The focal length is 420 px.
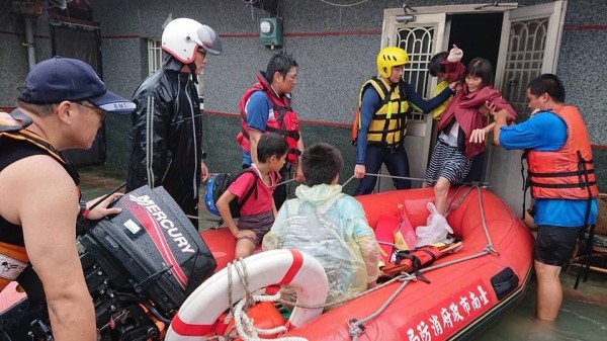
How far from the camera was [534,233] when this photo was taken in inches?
129

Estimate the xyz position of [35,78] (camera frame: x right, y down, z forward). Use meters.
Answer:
(-0.68, -0.24, 1.08)

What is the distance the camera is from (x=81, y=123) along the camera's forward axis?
1.13 m

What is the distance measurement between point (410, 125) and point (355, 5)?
1.51m

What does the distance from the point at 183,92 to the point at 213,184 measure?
1.90ft

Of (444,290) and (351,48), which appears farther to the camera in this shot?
(351,48)

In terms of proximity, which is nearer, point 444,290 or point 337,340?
point 337,340

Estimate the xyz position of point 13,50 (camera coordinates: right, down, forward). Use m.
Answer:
(-4.07, -1.69, 5.96)

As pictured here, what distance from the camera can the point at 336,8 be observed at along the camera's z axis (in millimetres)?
4730

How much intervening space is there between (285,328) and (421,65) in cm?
314

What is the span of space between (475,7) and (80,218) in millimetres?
3519

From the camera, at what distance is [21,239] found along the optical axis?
109cm

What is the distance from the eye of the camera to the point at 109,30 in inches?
266

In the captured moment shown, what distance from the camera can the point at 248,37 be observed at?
17.9 ft

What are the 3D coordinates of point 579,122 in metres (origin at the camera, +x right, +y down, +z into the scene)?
(1.62, -0.28, 2.49)

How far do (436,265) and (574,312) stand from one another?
1.32 metres

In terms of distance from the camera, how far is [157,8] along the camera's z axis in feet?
20.3

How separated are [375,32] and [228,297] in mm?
3769

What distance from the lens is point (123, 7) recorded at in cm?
653

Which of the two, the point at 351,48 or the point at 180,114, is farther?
the point at 351,48

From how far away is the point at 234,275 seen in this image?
1.37 metres

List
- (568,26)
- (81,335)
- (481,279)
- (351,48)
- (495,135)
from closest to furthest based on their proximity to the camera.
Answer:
(81,335) → (481,279) → (495,135) → (568,26) → (351,48)

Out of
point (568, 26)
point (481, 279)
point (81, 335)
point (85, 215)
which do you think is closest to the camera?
point (81, 335)
